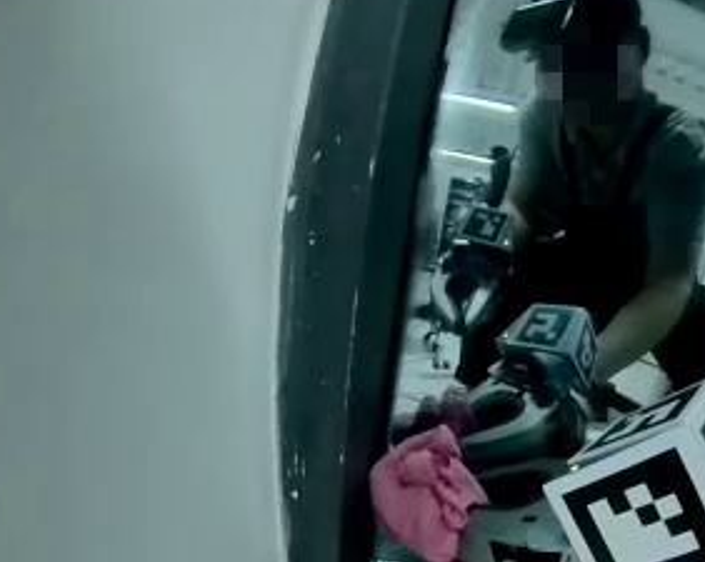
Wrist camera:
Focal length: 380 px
How far is the spot at pixel [268, 340] from me, looking through this camera (millimeters)?
183 millimeters or so.
Estimate the true distance between the spot at pixel [356, 136] and the spot at pixel [268, 340]. [millimeters]
That's roughly 98 millimeters.
What is the distance between the camera and the spot at pixel [291, 400] (millimeters)?
Estimated at 183 millimeters.
Quick one: depth of the spot at pixel [356, 268] (millimeters)?
166 millimeters, roughly.
Depth estimate for the spot at pixel [356, 136], please. [millimeters]
Estimated at 162 millimeters.
how far the spot at pixel [368, 171] from the spot at pixel [291, 400]
[millimeters]
Best guess: 111 millimeters.
